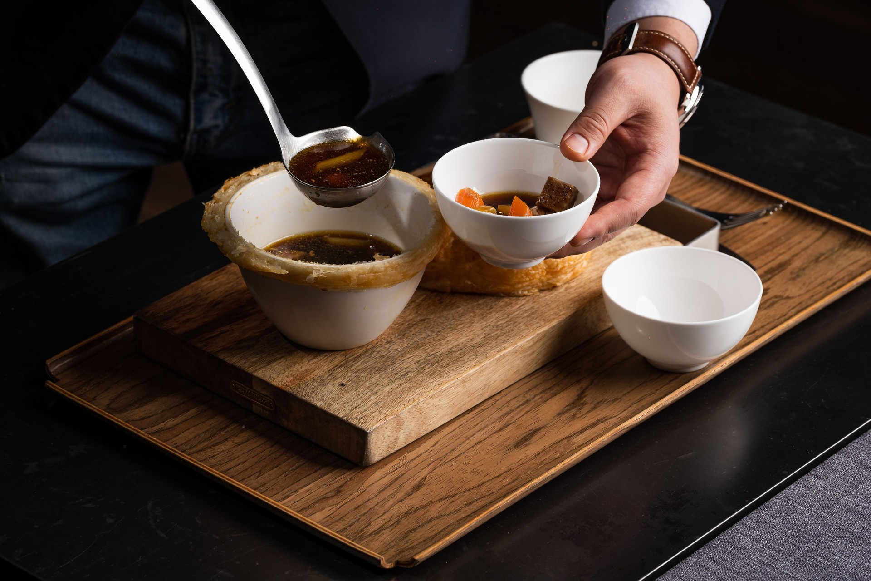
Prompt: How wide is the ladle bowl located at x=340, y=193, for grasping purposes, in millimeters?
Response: ~75 millimeters.

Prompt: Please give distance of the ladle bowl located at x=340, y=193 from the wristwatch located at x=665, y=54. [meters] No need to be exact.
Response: ~0.31 meters.

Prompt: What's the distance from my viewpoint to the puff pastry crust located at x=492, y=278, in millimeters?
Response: ~1002 millimeters.

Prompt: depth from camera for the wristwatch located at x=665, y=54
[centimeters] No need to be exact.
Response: ~107 centimeters.

